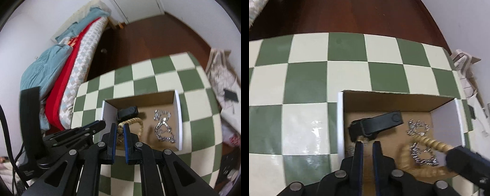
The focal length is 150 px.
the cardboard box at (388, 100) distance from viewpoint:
19.9 cm
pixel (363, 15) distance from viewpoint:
99.6 cm
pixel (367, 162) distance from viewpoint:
20.6 cm
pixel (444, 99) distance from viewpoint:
20.9 cm
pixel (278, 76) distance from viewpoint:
22.0 cm
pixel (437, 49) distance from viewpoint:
35.2 cm
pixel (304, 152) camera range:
18.8 cm
